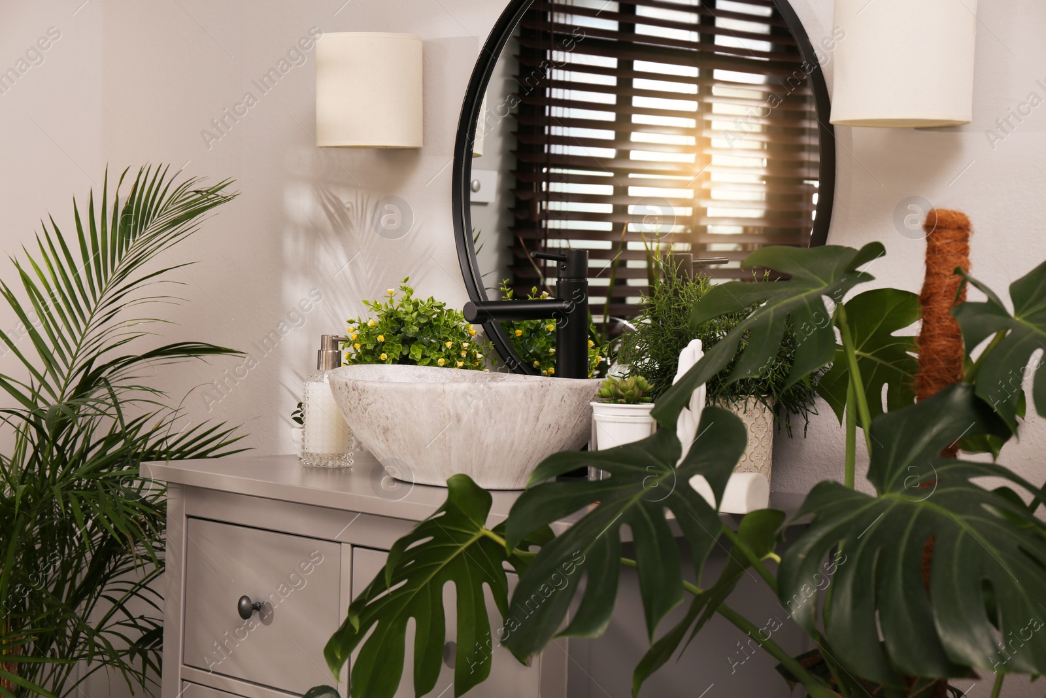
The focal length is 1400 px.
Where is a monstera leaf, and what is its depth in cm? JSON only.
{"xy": [605, 523], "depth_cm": 140.3}
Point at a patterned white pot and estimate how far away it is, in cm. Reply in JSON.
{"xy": [756, 436], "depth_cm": 188.5}
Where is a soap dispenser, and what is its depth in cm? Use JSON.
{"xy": [325, 413], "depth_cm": 218.6}
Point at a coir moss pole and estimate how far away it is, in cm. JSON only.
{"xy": [941, 305], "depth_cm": 157.9}
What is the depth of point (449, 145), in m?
2.545
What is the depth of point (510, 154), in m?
2.421
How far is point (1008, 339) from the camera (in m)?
1.392
